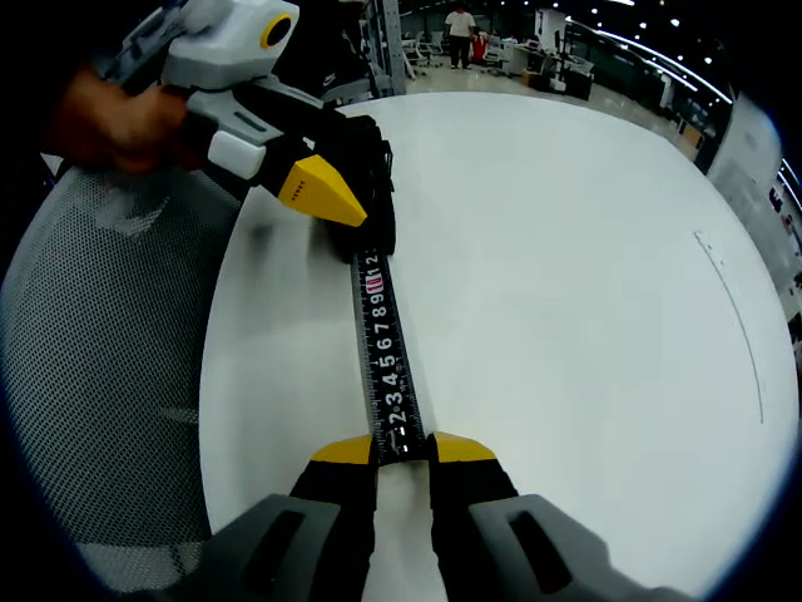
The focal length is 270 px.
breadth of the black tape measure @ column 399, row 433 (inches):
1
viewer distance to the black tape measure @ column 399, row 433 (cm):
12
